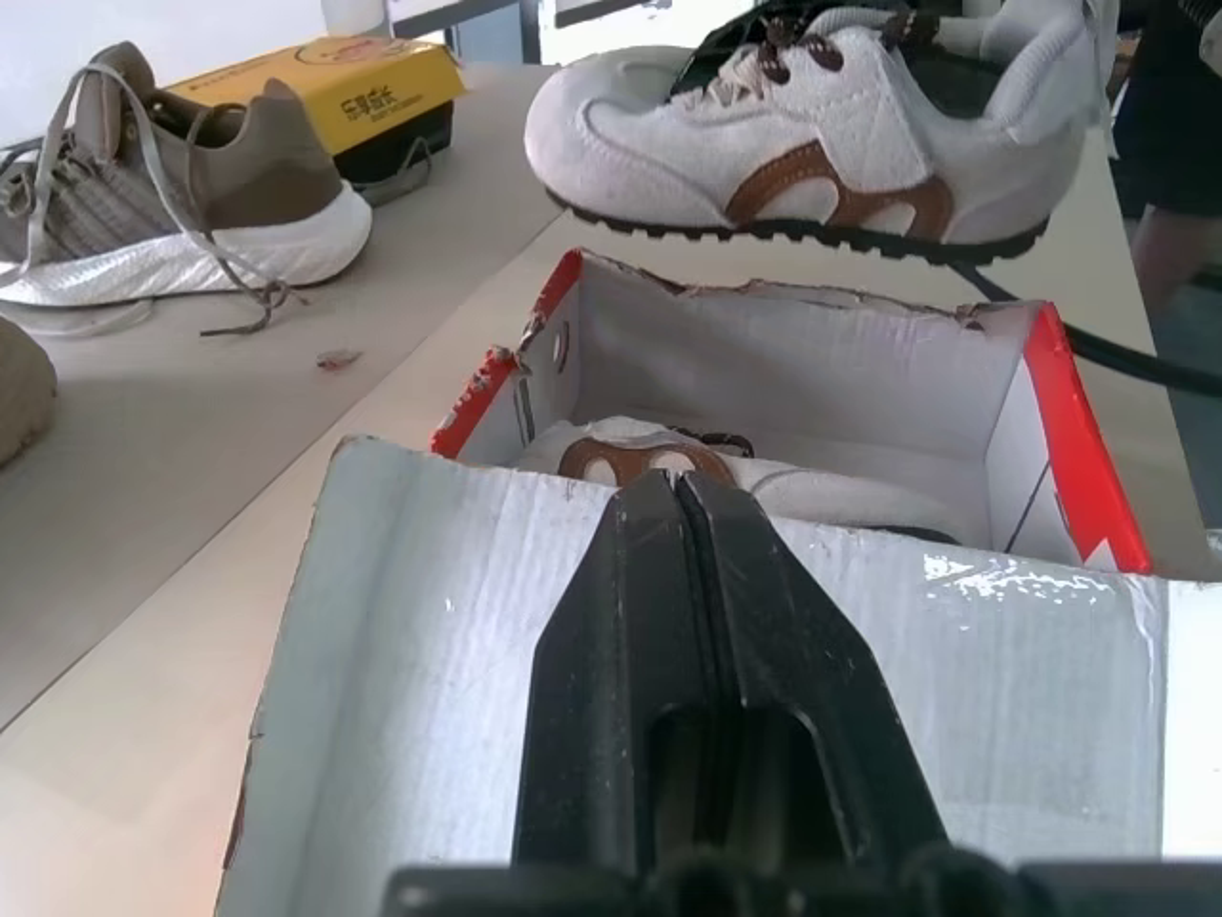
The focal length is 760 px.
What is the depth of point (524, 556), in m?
0.135
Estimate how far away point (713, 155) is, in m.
0.222
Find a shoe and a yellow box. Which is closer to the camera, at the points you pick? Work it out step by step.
Shoe: pixel (821, 134), depth: about 20.9 cm
Yellow box: pixel (363, 86), depth: about 46.8 cm
Depths: 20.9 < 46.8
Closer to the camera: shoe
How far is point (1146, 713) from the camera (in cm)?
12.8
